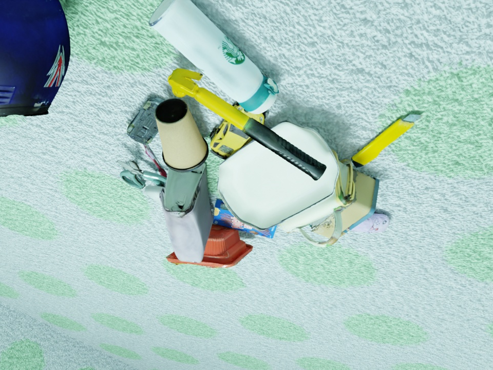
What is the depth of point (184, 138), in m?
0.837
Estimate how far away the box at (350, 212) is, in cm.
94.9
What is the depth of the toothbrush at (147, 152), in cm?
102.4
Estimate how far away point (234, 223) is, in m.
1.140
